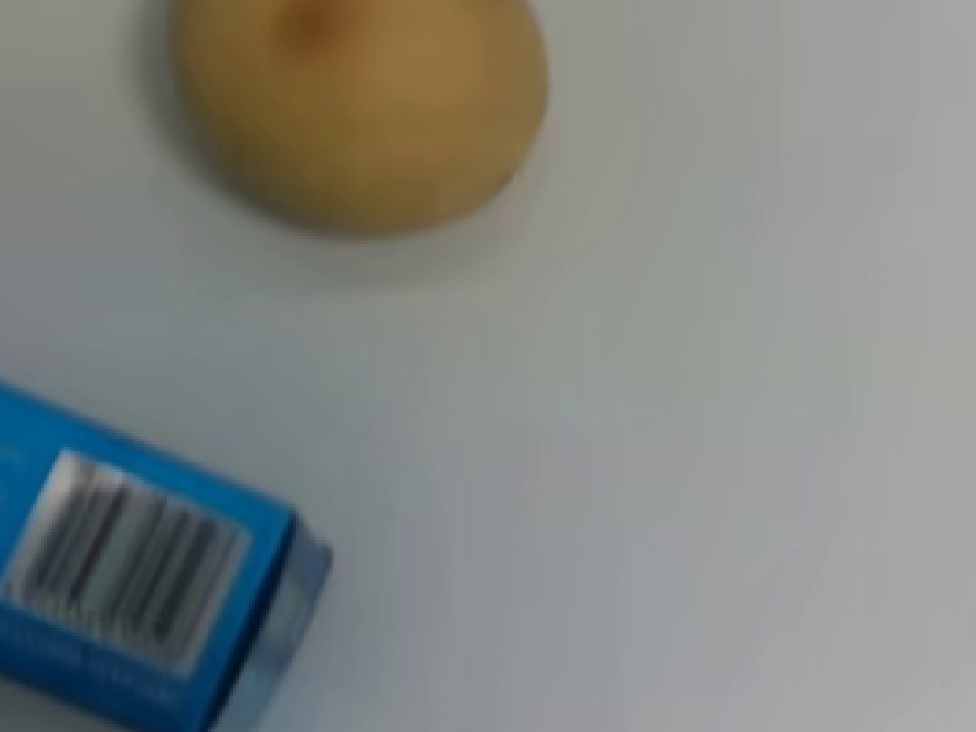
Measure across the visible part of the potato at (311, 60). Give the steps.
True span: about 7.1 cm
Endpoints: (174, 60), (544, 60)
Span in the image = 544 - 174 = 370 px
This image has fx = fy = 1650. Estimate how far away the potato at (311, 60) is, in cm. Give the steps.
Distance = focal length * true span / span in the image = 1650 * 7.1 / 370 = 31.7 cm
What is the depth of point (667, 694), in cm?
32.8
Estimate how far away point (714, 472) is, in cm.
33.9
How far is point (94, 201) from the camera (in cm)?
34.6
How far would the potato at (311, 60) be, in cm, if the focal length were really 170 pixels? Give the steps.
Distance = focal length * true span / span in the image = 170 * 7.1 / 370 = 3.3 cm
